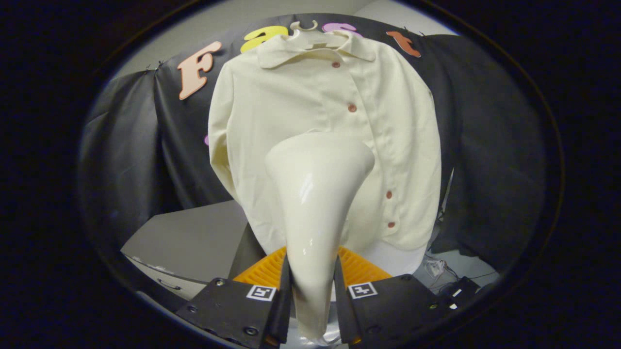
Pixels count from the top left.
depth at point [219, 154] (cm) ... 23.1
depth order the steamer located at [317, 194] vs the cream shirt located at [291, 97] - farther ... cream shirt
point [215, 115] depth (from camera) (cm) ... 20.5
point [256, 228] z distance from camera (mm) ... 235
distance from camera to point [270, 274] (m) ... 0.088
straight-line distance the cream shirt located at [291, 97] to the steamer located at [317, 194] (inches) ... 6.9
